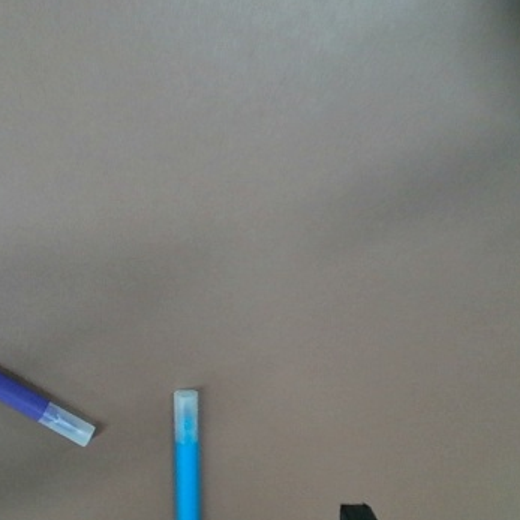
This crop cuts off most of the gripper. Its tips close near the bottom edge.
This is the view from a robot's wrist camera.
Q1. With a tolerance of 36 mm, is the gripper pointed at the blue marker?
A1. No

Q2. After going 100 mm forward, am I still short of the blue marker?
A2. Yes

